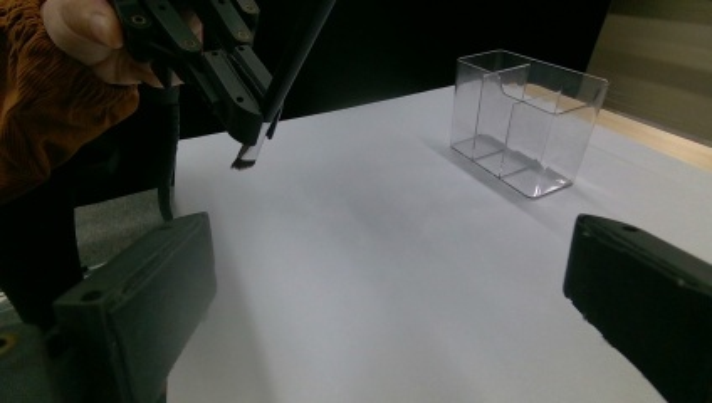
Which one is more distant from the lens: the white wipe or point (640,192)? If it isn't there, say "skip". skip
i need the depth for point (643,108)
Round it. Maybe 136 centimeters.
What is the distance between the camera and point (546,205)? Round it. I'd estimate 33 centimeters.
